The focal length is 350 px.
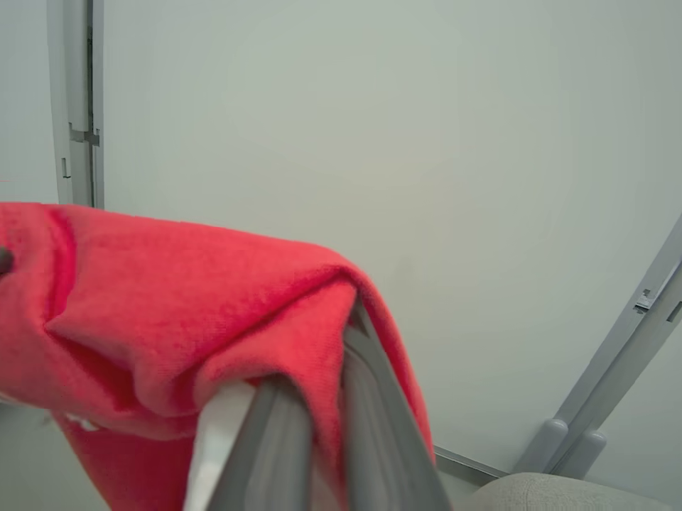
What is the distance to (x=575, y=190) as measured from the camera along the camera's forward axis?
20.23 inches

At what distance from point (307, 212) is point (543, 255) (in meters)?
0.381

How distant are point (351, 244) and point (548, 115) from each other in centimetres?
34.1

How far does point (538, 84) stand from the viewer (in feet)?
1.572

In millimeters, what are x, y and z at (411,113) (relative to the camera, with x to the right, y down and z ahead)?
(105, -211, 524)

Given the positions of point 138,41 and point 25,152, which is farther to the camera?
point 138,41

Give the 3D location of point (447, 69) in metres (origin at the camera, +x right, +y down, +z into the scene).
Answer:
(0.149, -0.263, 0.496)

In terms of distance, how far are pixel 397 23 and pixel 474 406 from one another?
0.651 metres

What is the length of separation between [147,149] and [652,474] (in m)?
1.094

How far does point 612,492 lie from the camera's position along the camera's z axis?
38.0cm

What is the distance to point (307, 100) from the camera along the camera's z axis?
1.799 ft

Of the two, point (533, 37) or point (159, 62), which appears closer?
point (533, 37)

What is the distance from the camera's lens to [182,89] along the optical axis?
0.583 m

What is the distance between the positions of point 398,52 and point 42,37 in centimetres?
52.0

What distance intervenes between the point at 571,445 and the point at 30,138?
103.7 cm

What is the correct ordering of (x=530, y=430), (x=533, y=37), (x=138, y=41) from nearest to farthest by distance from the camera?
(x=533, y=37), (x=138, y=41), (x=530, y=430)

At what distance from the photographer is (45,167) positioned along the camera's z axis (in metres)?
0.526

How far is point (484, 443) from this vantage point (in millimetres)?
678

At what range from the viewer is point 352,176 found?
1.885 ft

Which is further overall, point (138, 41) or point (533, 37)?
point (138, 41)

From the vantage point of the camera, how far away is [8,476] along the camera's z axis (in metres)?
0.505

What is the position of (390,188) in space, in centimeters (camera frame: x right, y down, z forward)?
(7.9, -10.8, 56.8)

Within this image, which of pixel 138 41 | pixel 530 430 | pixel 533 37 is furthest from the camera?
pixel 530 430
